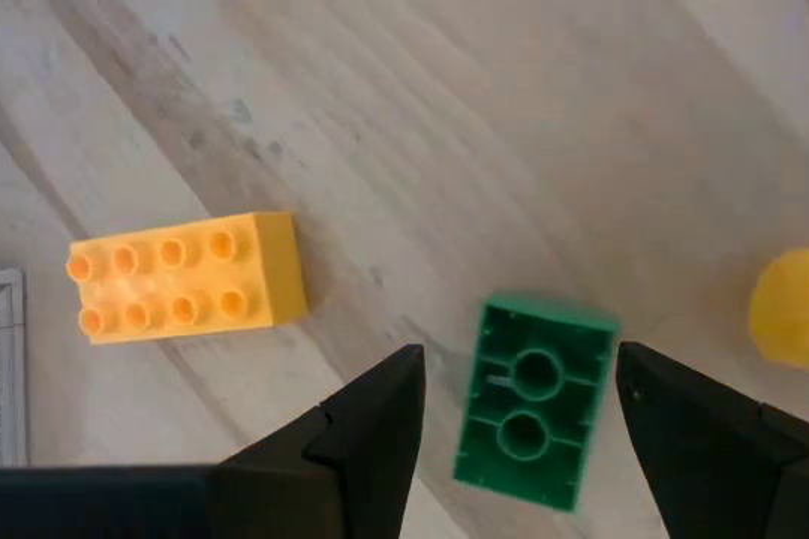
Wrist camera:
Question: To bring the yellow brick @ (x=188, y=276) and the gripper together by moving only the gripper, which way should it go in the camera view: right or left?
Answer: left

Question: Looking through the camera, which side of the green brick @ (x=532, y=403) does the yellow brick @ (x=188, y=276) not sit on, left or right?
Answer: right

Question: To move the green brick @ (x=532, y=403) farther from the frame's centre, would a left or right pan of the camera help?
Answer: left

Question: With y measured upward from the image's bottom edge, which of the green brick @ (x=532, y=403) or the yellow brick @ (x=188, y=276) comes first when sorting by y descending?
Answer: the yellow brick

